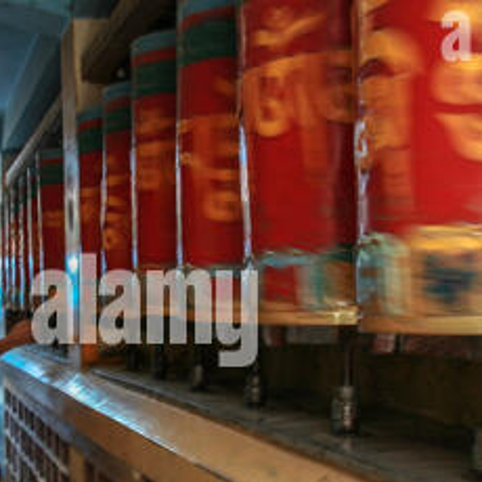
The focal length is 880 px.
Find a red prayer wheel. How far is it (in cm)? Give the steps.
Location: (156, 149)
Opposite edges: (154, 34), (156, 267)
Span in pixels = √((156 − 154)² + (267 − 34)²) = 233 px
Actual span ≈ 70.5 cm
Depth = focal length × actual span / span in pixels = 880 × 70.5 / 233 = 266.3 cm
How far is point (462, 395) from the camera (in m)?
2.109
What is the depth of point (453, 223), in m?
1.754
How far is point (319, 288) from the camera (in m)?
2.003
